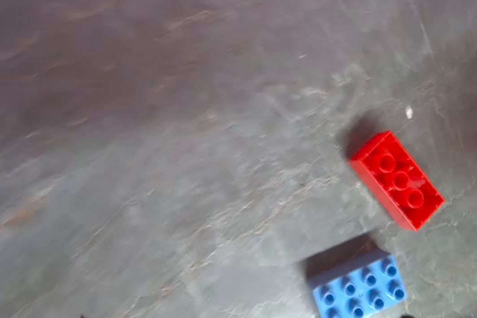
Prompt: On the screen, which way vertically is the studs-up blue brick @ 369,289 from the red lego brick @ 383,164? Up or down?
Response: Down.

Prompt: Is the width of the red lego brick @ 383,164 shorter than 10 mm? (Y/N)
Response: N.

